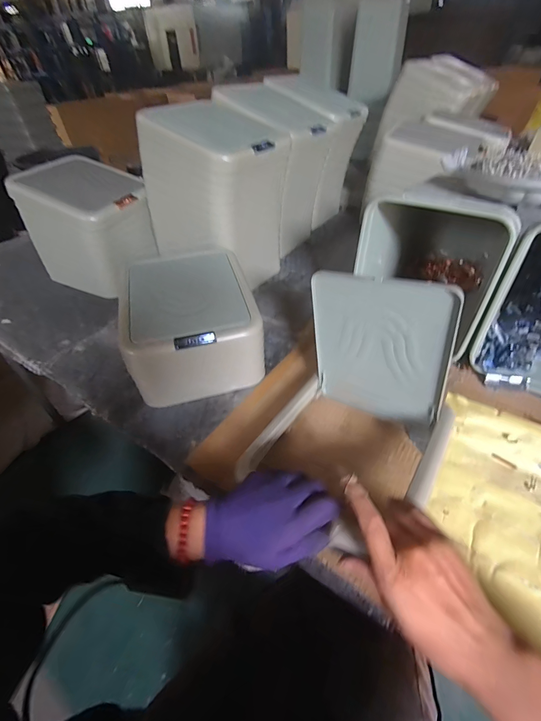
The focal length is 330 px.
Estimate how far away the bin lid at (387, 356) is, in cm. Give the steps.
Edge pixels: (311, 299), (464, 299)
Real size ≈ 20.2 cm
Apparent size = 464 - 311 = 153 px
Depth = focal length × real size / apparent size = 330 × 20.2 / 153 = 43.6 cm
